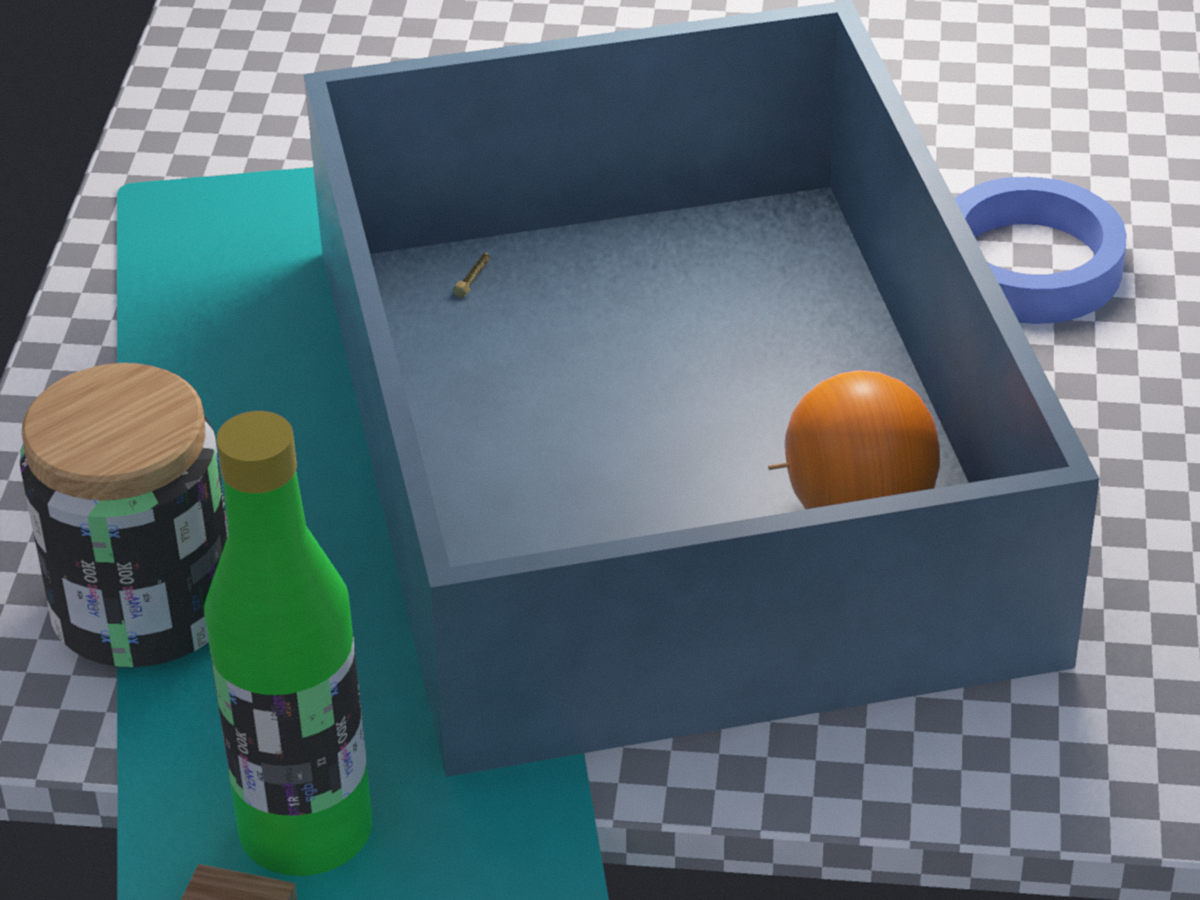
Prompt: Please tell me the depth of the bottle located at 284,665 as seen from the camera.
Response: 118cm

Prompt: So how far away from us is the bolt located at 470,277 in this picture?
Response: 157cm

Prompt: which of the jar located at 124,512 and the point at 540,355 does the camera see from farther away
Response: the point at 540,355

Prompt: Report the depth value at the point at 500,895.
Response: 126cm

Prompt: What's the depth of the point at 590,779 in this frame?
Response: 131cm

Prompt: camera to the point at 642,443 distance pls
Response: 148cm

